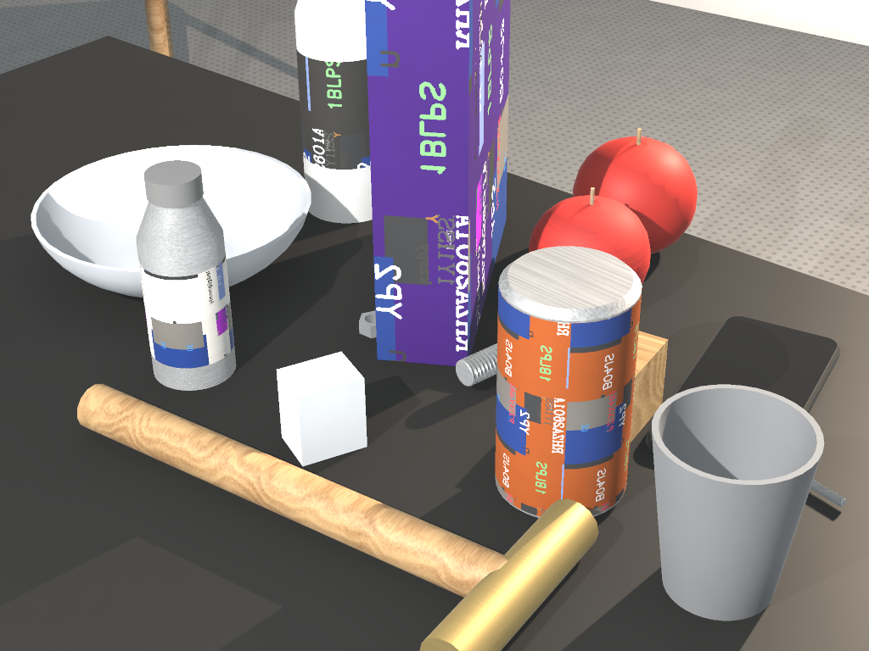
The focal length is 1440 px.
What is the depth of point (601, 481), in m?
0.690
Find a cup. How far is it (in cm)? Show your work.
Position in the image: (726, 518)
Opposite edges: (737, 385), (737, 619)
Apparent size = 619 − 385 = 234 px
True size ≈ 10.4 cm
Depth = focal length × true size ÷ apparent size = 1440 × 10.4 ÷ 234 = 64.0 cm
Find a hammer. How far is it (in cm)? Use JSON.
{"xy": [367, 521], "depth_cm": 66.8}
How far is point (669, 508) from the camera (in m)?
0.623
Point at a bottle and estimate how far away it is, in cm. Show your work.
Position in the image: (184, 280)
Opposite edges: (170, 161), (198, 389)
Apparent size = √((198 − 170)² + (389 − 161)²) = 230 px
True size ≈ 12.9 cm
Depth = focal length × true size ÷ apparent size = 1440 × 12.9 ÷ 230 = 80.8 cm
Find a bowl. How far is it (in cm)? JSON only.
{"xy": [117, 203], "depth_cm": 95.6}
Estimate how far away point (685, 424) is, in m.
0.650
